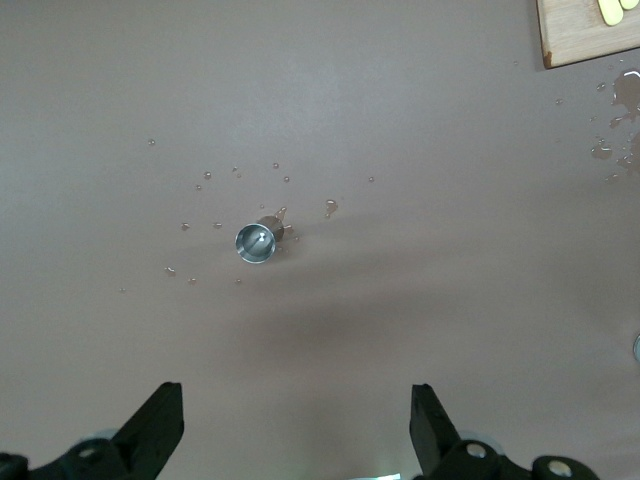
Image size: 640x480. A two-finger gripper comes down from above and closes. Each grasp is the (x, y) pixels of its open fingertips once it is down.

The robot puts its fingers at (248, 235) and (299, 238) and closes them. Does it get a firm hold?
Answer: No

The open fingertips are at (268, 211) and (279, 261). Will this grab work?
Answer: Yes

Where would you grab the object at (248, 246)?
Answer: [[239, 220], [279, 257]]

